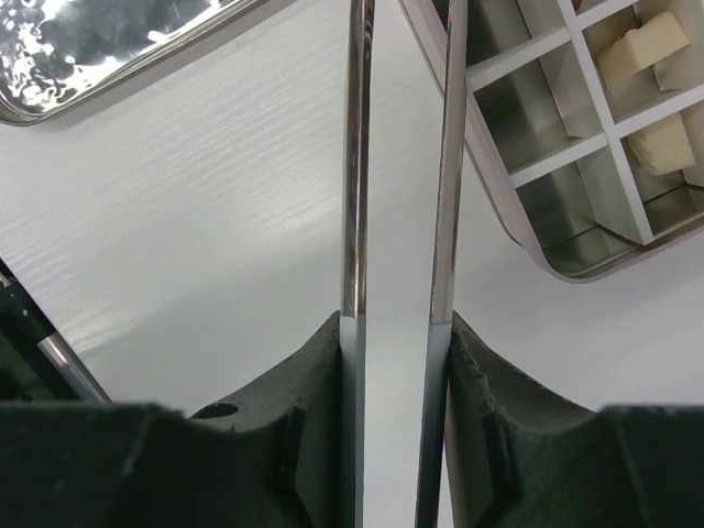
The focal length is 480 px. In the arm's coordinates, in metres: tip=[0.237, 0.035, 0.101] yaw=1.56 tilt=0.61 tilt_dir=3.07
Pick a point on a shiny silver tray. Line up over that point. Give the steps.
Shiny silver tray: pixel (31, 54)
Going straight down, the gripper lands at: (389, 246)
Gap right in the image ≈ -0.160 m
Gap up in the image ≈ 0.089 m
Image right, in the arm's axes = (cos(yaw), sin(yaw)) = (cos(1.56), sin(1.56)) = (0.011, 1.000)
Image up, in the arm's axes = (-sin(yaw), cos(yaw)) = (-1.000, 0.011)
Move = gap right × image right + gap up × image up = -0.160 × (0.011, 1.000) + 0.089 × (-1.000, 0.011) = (-0.091, -0.159) m
Goal = tip + move = (0.237, 0.035) + (-0.091, -0.159) = (0.146, -0.124) m
Distance to move = √((-0.091)² + (-0.159)²) = 0.183 m
Lined up before the move (within 0.02 m)? 0.183 ≥ 0.02, so no
